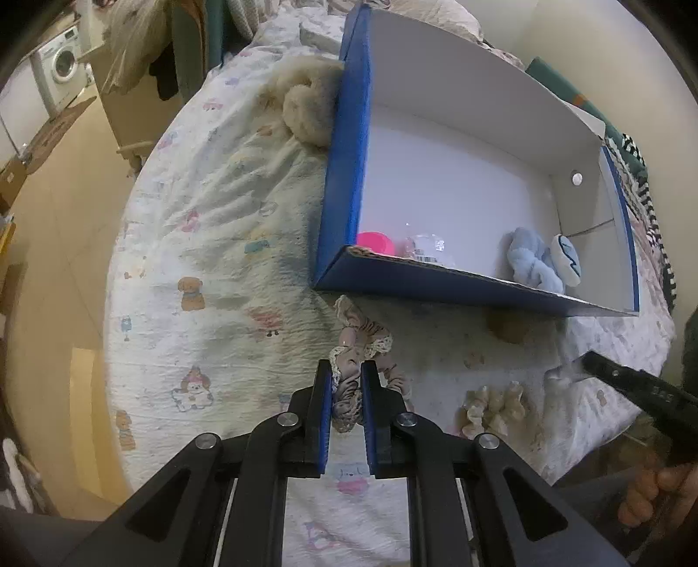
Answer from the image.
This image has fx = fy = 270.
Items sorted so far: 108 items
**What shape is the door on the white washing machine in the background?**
The washing machine door is round.

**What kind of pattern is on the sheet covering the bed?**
Small cartoon animals and figures

**The printed bedsheet at (209, 262) from the cream ruffled scrunchie at (493, 408), distance? Measure in centimetres.**
26.5 cm.

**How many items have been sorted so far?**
108 items

**the depth at the cream ruffled scrunchie at (493, 408)? Measure in centimetres.**
19.6 cm.

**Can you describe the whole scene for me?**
A black gripper holds a scrunched piece of patterned fabric over a bed covered with a pale printed sheet. An open box with blue sides and a white interior sits on the bed with a few small items inside. A tan floor and a white front-loading washing machine can be seen off to the left.

